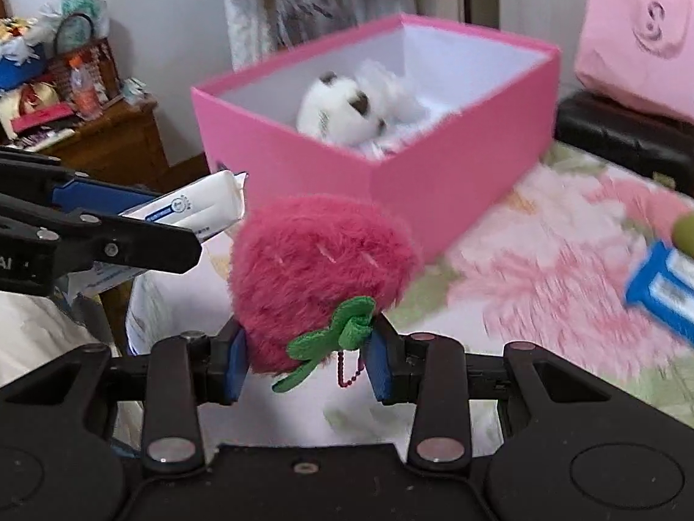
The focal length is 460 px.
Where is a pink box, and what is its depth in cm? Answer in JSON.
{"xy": [420, 186], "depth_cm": 26.4}
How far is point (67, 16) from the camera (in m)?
1.116
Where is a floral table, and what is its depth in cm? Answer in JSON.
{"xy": [573, 272], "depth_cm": 28.7}
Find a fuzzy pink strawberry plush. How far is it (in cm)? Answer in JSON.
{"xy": [322, 278], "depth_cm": 11.6}
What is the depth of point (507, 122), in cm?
31.8
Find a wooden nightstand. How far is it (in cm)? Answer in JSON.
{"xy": [102, 144], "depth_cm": 112.3}
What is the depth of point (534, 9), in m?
0.879
